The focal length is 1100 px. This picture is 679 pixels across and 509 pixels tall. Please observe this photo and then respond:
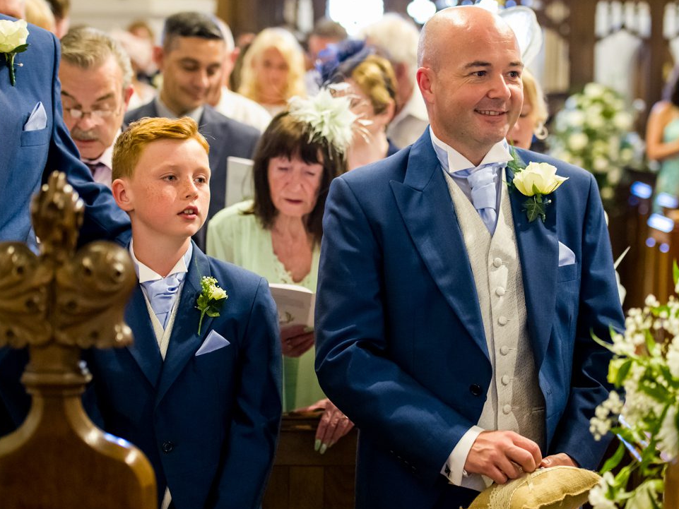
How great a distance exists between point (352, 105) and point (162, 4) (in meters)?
6.44

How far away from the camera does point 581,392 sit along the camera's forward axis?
257cm

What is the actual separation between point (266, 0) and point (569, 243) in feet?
29.1

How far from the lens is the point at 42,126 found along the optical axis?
2.75 m

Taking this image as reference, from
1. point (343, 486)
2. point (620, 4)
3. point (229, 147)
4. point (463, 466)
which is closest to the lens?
point (463, 466)

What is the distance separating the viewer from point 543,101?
4001mm

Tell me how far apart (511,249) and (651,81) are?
9.44 metres

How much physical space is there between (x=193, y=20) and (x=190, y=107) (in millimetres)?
405

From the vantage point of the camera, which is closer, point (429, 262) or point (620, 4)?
point (429, 262)

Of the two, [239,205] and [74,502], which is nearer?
[74,502]

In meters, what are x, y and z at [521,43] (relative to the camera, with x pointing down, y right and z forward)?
(-0.71, 0.62, 3.72)

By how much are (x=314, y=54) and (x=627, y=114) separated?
332 cm

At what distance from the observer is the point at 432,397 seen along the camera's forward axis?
247 centimetres

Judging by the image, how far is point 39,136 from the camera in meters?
2.73

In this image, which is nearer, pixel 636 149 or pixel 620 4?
pixel 636 149

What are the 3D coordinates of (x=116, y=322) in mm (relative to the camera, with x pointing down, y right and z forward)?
(104, -336, 1680)

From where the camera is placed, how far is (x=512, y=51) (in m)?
2.60

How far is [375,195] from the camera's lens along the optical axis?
2.61m

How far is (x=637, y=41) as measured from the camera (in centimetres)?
1229

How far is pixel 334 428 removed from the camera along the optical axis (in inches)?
125

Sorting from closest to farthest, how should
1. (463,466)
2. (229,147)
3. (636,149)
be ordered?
(463,466)
(229,147)
(636,149)

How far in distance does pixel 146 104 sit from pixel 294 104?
1.23m

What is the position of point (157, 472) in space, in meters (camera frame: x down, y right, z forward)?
(0.50, -0.42, 2.55)
